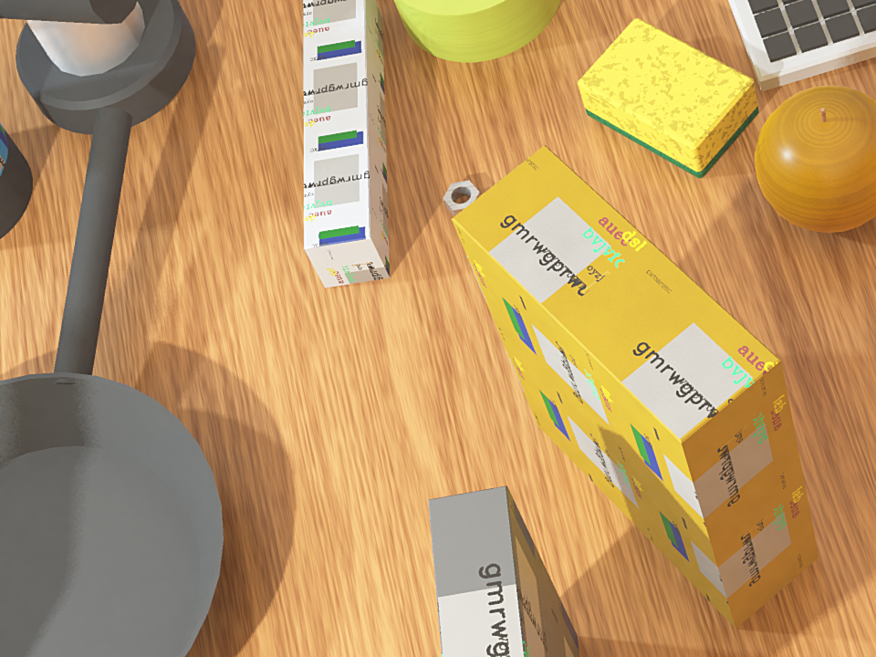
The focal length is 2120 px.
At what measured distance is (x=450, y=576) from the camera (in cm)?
94.4

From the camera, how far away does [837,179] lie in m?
1.143

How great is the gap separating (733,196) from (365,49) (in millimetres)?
241

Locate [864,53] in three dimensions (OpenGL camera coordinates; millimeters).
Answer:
(250, 161, -1246)

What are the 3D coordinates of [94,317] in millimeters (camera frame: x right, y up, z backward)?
(-200, 7, -1234)

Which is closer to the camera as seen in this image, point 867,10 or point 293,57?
point 867,10

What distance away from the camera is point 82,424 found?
4.045 feet

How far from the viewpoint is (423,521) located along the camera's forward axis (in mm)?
1171

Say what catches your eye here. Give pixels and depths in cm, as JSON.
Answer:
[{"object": "box", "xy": [345, 141], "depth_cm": 125.5}, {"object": "nut", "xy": [458, 192], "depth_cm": 126.8}]

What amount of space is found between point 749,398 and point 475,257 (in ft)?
0.523

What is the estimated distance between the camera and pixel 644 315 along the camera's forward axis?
951mm

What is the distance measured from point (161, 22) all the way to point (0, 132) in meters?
0.126

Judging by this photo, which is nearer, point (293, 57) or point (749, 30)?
point (749, 30)

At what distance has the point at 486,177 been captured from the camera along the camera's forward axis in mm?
1275

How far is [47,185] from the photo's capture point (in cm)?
135.0

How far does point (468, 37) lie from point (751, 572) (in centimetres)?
40.6

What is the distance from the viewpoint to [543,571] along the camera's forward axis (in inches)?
40.50

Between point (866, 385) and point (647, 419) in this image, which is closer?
point (647, 419)
